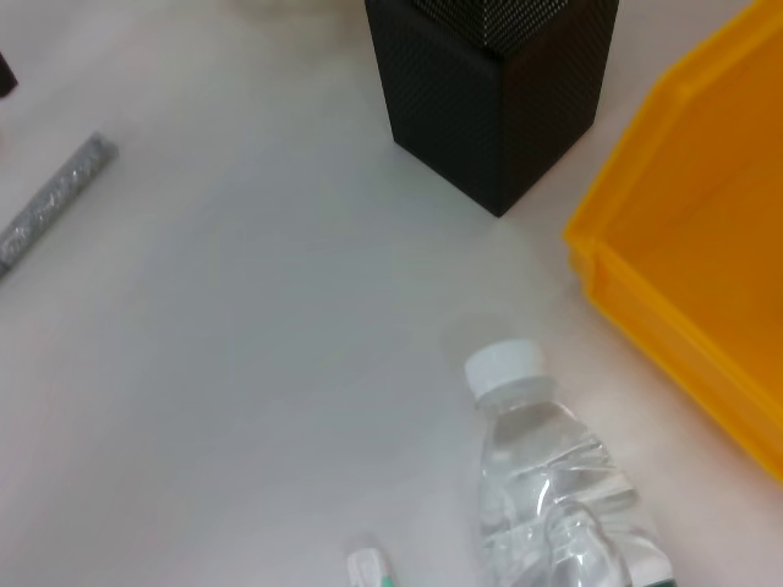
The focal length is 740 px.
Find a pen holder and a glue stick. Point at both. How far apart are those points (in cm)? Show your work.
Pen holder: at (494, 87), depth ≈ 26.3 cm
Glue stick: at (55, 201), depth ≈ 37.2 cm
Offset in the image plane ≈ 20.6 cm
Depth offset = 37.2 - 26.3 = 10.9 cm
Straight-line distance = √(offset in the image plane² + depth offset²) = √(20.6² + 10.9²) = 23.3 cm
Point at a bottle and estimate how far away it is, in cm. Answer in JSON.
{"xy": [549, 489], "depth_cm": 29.9}
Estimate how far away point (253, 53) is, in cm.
40.7
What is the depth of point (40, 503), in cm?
32.3
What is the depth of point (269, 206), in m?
0.368
